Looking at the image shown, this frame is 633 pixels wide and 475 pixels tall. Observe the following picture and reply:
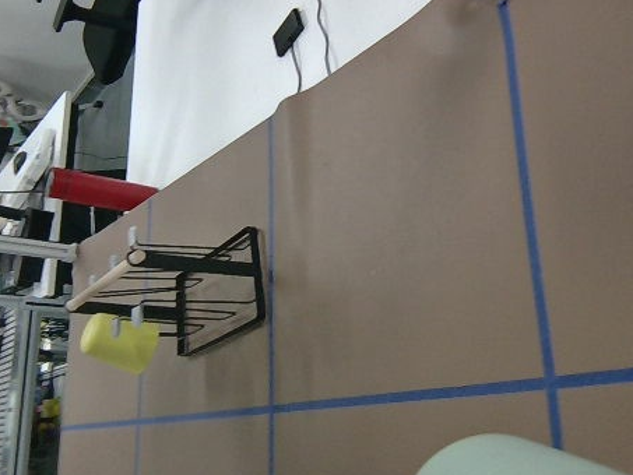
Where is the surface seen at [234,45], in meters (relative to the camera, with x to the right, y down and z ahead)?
(-0.159, -0.372, 1.264)

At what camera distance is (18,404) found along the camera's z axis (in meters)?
1.896

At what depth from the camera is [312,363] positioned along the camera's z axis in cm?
75.2

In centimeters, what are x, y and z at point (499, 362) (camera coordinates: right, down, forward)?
(15.7, 10.8, 54.6)

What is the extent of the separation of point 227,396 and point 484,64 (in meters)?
0.558

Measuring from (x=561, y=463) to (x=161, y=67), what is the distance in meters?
1.523

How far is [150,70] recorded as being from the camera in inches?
63.65

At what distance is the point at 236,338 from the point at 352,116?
1.149 ft

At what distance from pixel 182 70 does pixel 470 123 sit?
38.92 inches

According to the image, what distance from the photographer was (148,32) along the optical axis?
5.473ft

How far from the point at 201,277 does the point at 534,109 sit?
0.603 m

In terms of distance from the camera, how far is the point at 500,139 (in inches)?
22.77

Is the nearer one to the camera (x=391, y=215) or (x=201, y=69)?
(x=391, y=215)

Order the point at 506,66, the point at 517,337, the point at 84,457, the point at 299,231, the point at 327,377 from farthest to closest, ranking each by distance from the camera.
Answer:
the point at 84,457, the point at 299,231, the point at 327,377, the point at 506,66, the point at 517,337

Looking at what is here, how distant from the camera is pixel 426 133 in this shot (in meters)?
0.656

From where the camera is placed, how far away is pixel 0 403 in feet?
6.394

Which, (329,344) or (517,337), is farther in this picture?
(329,344)

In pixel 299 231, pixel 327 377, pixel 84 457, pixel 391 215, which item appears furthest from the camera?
pixel 84 457

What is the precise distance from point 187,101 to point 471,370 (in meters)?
1.015

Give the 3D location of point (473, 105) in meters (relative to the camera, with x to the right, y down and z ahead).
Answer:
(0.150, -0.126, 0.611)

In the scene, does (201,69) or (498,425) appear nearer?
(498,425)

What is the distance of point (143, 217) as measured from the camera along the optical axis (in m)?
1.232

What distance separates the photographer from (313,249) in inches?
30.94
